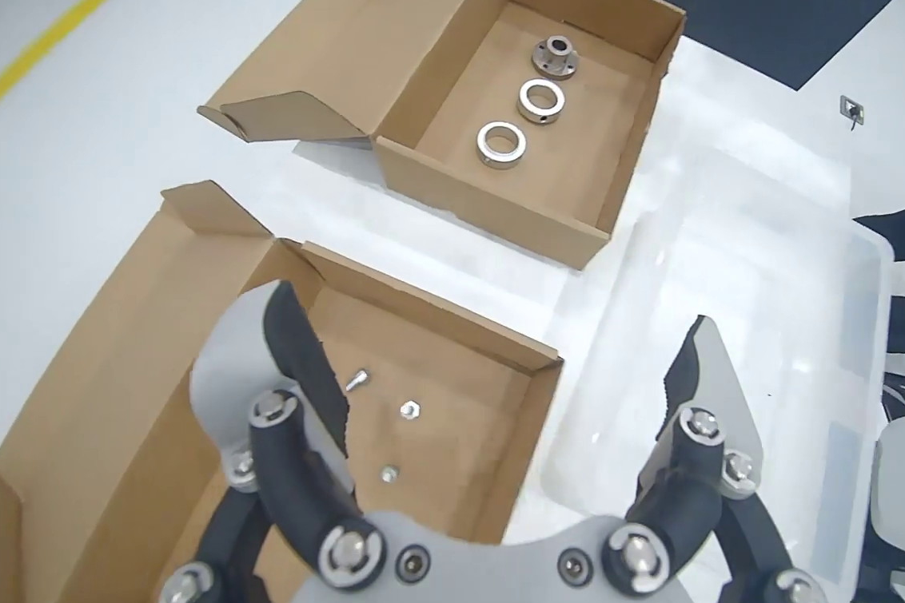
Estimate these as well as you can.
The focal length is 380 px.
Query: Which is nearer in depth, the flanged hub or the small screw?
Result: The small screw is in front.
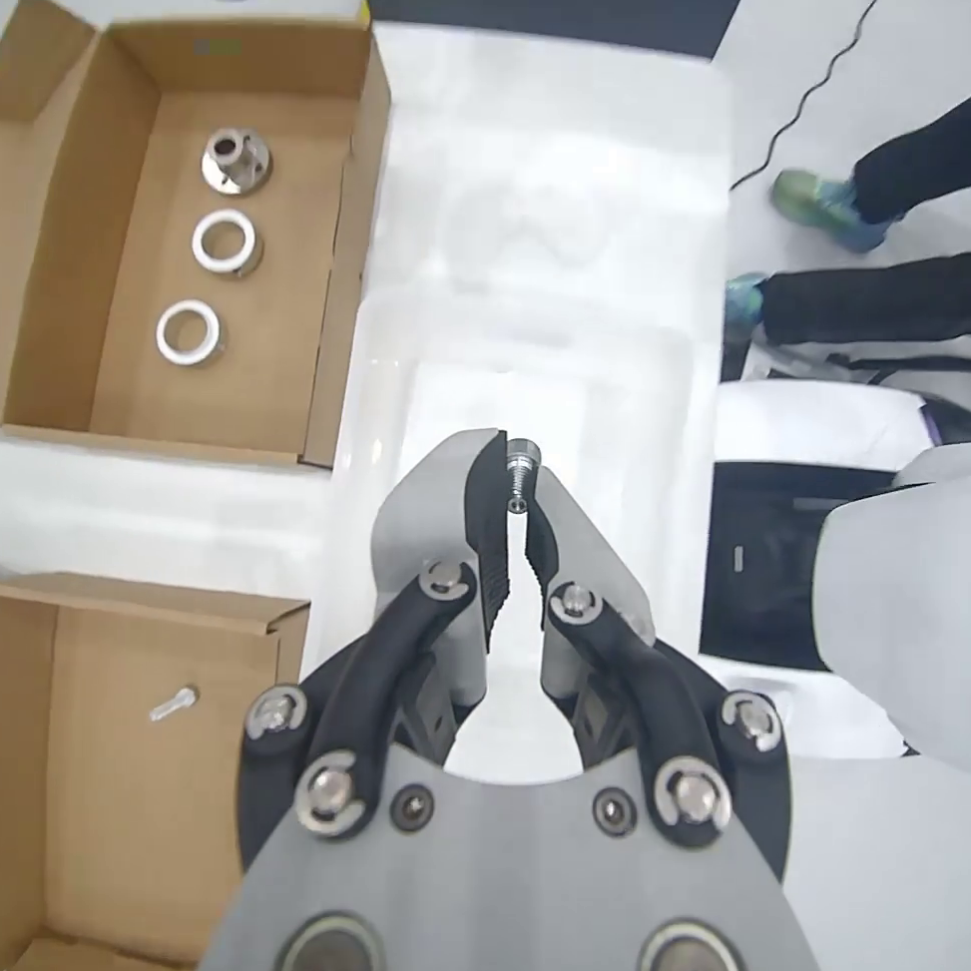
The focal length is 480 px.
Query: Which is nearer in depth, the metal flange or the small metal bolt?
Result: The small metal bolt is in front.
